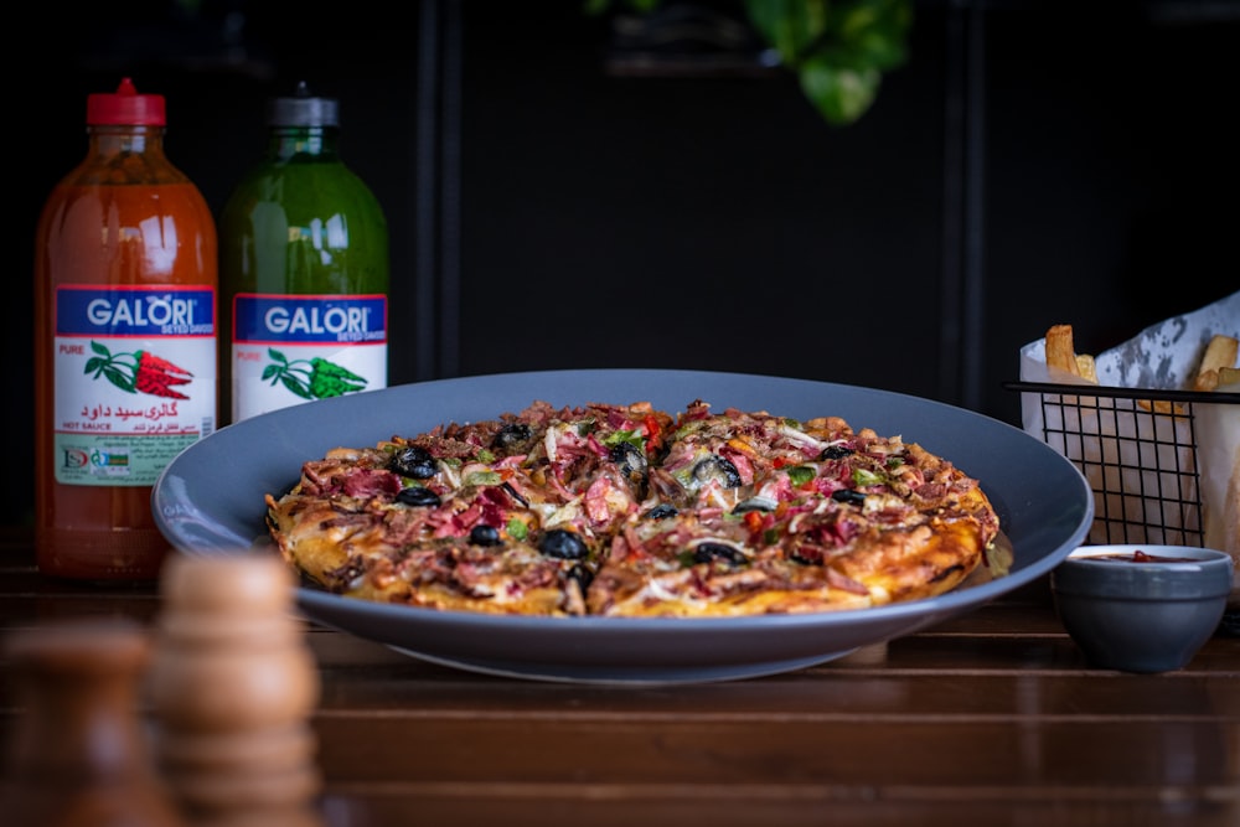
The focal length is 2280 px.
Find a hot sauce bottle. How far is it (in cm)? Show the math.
Pixel: (117, 342)
Opposite edges: (98, 577), (132, 82)
Apparent span = sqrt((132 - 98)^2 + (577 - 82)^2) = 496 px
Real span ≈ 20.4 cm
Distance = focal length * real span / apparent span = 2280 * 20.4 / 496 = 93.8 cm
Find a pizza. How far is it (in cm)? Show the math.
Pixel: (637, 513)
Opposite edges: (270, 513), (995, 513)
Apparent span = 995 - 270 = 725 px
Real span ≈ 27.1 cm
Distance = focal length * real span / apparent span = 2280 * 27.1 / 725 = 85.2 cm
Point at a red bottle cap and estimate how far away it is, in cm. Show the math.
Pixel: (124, 108)
Opposite edges: (86, 107), (163, 108)
Apparent span = sqrt((163 - 86)^2 + (108 - 107)^2) = 77 px
Real span ≈ 3.2 cm
Distance = focal length * real span / apparent span = 2280 * 3.2 / 77 = 94.8 cm
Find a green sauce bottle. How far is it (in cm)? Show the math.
Pixel: (301, 270)
Opposite edges: (296, 402), (304, 84)
Apparent span = sqrt((304 - 296)^2 + (402 - 84)^2) = 318 px
Real span ≈ 13.8 cm
Distance = focal length * real span / apparent span = 2280 * 13.8 / 318 = 98.9 cm
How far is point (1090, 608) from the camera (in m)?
0.815
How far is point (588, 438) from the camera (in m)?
0.942
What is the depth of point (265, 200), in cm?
99.2
